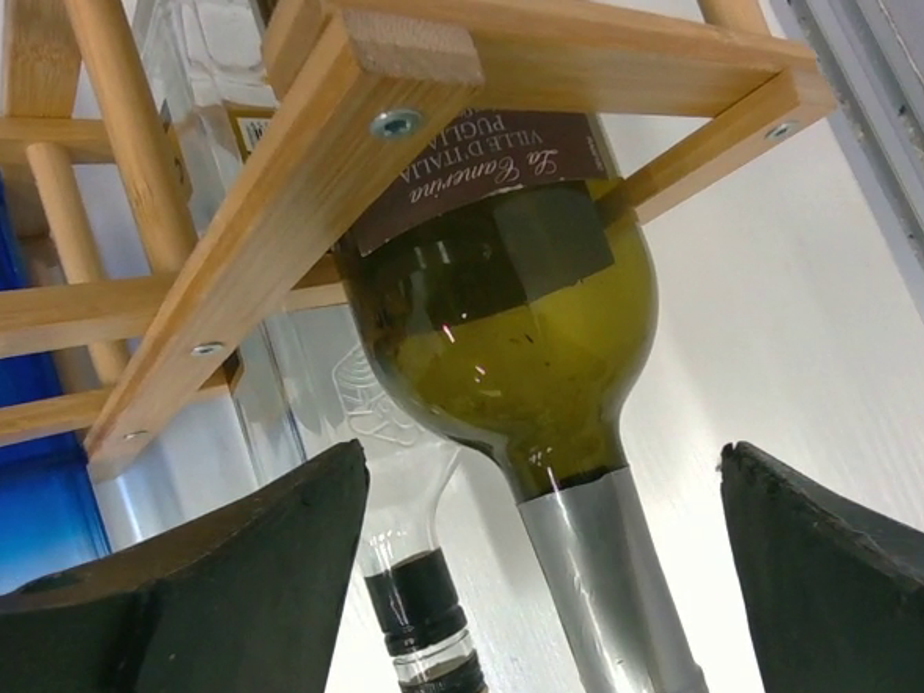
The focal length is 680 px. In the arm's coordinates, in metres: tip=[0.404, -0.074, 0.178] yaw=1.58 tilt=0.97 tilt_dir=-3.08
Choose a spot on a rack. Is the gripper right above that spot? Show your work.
Rack: pixel (369, 58)
Spot straight below the gripper: (542, 454)
Error right in the image: about -0.016 m
Error up in the image: about 0.050 m
Image right, in the arm's axes = (cos(yaw), sin(yaw)) = (cos(1.58), sin(1.58)) = (-0.009, 1.000)
Image up, in the arm's axes = (-sin(yaw), cos(yaw)) = (-1.000, -0.009)
Move = error right * image right + error up * image up = -0.016 * (-0.009, 1.000) + 0.050 * (-1.000, -0.009) = (-0.050, -0.016) m
New position = tip + move = (0.404, -0.074) + (-0.050, -0.016) = (0.354, -0.090) m
Length of the move = sqrt((-0.050)^2 + (-0.016)^2) = 0.052 m
Lined up (within 0.02 m)? 0.052 >= 0.02, so no
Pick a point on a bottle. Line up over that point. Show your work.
Bottle: pixel (504, 301)
Spot straight below the gripper: (542, 454)
Error right in the image: about -0.007 m
Error up in the image: about 0.032 m
Image right, in the arm's axes = (cos(yaw), sin(yaw)) = (cos(1.58), sin(1.58)) = (-0.009, 1.000)
Image up, in the arm's axes = (-sin(yaw), cos(yaw)) = (-1.000, -0.009)
Move = error right * image right + error up * image up = -0.007 * (-0.009, 1.000) + 0.032 * (-1.000, -0.009) = (-0.032, -0.007) m
New position = tip + move = (0.404, -0.074) + (-0.032, -0.007) = (0.372, -0.081) m
Length of the move = sqrt((-0.032)^2 + (-0.007)^2) = 0.033 m
Lined up before the move (within 0.02 m)? 0.033 >= 0.02, so no
